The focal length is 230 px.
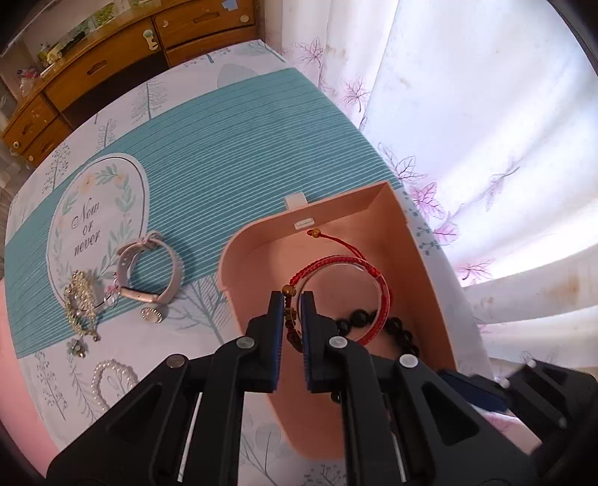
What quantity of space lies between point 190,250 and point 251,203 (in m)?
0.069

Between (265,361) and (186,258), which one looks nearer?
(265,361)

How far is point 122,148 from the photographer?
0.224m

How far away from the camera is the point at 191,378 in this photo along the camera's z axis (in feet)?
0.207

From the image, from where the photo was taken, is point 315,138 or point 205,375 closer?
point 205,375

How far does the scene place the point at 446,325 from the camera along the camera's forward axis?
126 mm

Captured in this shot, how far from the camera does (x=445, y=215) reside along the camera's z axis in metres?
0.329

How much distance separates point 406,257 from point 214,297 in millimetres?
155

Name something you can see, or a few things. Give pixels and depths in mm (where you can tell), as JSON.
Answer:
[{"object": "small round ring", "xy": [151, 316]}, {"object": "floral curtain", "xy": [486, 168]}, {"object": "open pink box", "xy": [418, 263], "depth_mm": 146}, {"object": "pale-strapped watch", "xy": [165, 269], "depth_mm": 181}, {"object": "red cord bracelet", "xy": [374, 277]}, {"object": "pearl strand", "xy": [112, 374]}]

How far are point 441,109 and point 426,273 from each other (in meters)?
0.223

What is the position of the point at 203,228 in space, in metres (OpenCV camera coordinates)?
(-0.081, -0.006, 0.194)

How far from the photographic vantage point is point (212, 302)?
17.5cm

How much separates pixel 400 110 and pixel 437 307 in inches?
10.48

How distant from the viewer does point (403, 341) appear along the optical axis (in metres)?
0.155

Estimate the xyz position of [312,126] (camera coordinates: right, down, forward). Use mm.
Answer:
(21, -120, 234)

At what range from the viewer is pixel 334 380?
6.7 cm

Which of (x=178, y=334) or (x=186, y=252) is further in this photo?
(x=186, y=252)

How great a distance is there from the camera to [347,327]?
15.9 centimetres
